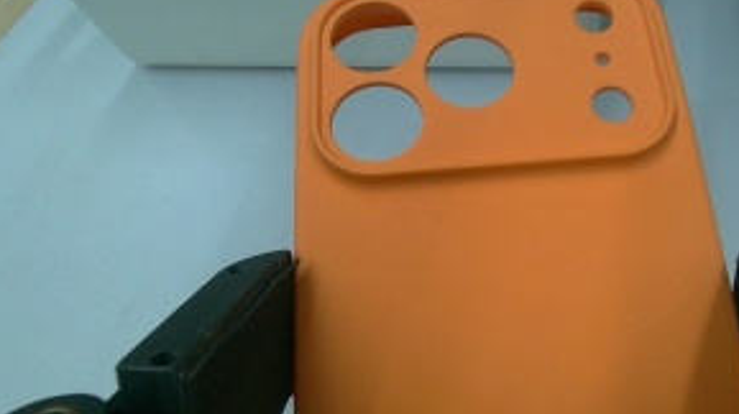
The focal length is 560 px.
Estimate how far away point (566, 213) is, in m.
0.090
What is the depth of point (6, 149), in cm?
30.7
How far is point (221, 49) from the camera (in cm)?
28.8
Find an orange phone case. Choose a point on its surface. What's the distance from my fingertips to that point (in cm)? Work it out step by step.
Where the fingertips would meet: at (500, 287), depth ≈ 11.4 cm
Orange phone case: at (525, 410), depth ≈ 8.1 cm
Forward = object depth - fingertip depth = 8.1 - 11.4 = -3.3 cm
Right of the fingertips ≈ 0.1 cm
Down from the fingertips ≈ 1.6 cm
Straight-line distance = sqrt(forward^2 + right^2 + down^2) = sqrt((-3.3)^2 + 0.1^2 + 1.6^2) = 3.7 cm
